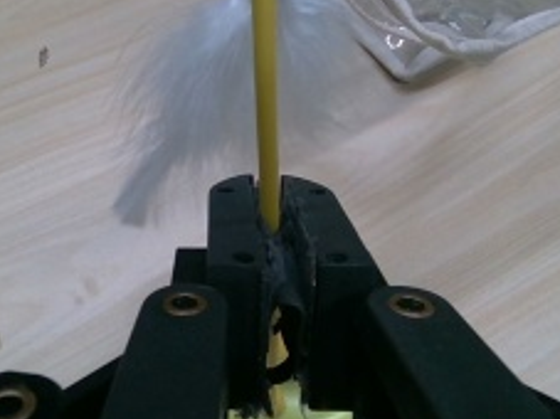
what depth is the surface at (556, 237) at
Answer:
28.9 centimetres
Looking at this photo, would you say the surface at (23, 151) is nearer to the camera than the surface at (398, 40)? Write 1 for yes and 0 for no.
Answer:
1
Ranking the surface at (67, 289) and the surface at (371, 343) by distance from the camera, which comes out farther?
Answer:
the surface at (67, 289)
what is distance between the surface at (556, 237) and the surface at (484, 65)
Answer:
11.0 centimetres
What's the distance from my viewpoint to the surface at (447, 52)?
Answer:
20.0 centimetres
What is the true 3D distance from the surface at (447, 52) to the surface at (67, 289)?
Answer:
19.8 centimetres
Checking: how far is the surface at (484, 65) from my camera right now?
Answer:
33.0 centimetres
